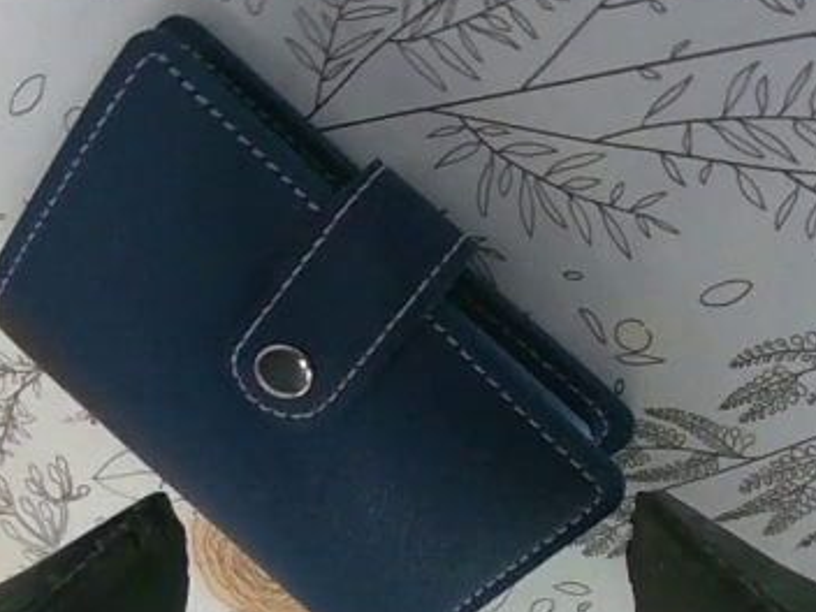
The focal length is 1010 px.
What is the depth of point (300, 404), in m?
0.164
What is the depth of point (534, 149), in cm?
15.7
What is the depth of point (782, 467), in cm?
16.7
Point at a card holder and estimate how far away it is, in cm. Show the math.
Location: (235, 290)
Edges: (70, 136), (539, 561)
Apparent span = √((539 - 70)² + (561 - 136)²) = 633 px
Actual span ≈ 10.4 cm
Distance = focal length · actual span / apparent span = 1010 · 10.4 / 633 = 16.6 cm
